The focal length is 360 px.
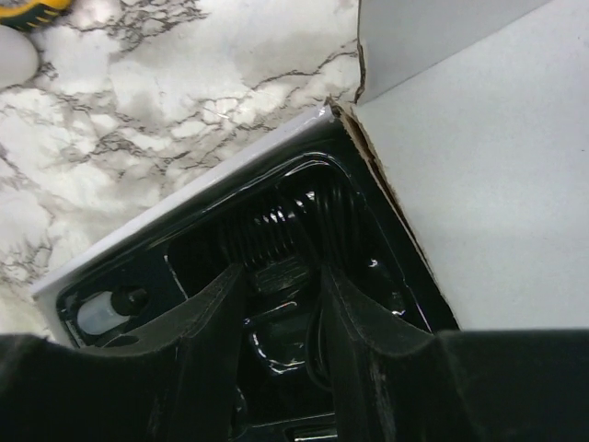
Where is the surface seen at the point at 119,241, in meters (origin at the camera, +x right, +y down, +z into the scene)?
(-0.084, 0.009, 0.170)

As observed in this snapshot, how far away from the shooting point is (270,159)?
0.143 meters

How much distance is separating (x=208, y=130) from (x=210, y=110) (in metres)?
0.011

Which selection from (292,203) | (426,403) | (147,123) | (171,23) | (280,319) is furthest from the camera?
(147,123)

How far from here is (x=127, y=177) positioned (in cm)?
23.6

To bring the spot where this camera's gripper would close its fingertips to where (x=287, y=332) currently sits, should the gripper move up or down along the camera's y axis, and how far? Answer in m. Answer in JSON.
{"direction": "down", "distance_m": 0.034}

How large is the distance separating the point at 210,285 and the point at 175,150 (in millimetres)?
129

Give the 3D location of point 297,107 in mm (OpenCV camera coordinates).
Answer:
(0, -58, 182)

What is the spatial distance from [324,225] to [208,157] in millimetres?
93

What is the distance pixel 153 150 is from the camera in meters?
0.223

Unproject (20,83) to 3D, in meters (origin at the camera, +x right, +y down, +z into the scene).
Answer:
(-0.193, -0.097, 0.249)

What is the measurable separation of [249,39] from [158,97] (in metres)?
0.067

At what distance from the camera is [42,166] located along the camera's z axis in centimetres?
26.5

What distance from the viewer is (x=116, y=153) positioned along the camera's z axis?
23.5cm

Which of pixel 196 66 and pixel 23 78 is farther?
pixel 23 78

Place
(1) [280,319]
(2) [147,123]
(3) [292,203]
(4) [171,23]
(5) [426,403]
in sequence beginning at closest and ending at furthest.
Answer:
(5) [426,403] → (3) [292,203] → (1) [280,319] → (4) [171,23] → (2) [147,123]

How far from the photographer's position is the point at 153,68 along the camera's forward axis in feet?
0.685

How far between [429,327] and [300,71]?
0.133 m

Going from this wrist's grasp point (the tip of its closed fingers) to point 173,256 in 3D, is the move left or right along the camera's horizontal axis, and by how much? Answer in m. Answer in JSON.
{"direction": "left", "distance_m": 0.051}

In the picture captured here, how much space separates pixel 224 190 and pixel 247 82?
0.237 ft

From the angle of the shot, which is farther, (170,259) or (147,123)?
(147,123)

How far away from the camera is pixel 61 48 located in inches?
9.09

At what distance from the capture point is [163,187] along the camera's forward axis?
227 mm

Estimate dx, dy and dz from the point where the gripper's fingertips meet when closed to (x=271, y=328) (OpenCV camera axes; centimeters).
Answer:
(-0.6, 3.2, 2.8)

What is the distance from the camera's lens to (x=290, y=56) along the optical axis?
0.178m

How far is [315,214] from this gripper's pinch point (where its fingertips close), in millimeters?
27
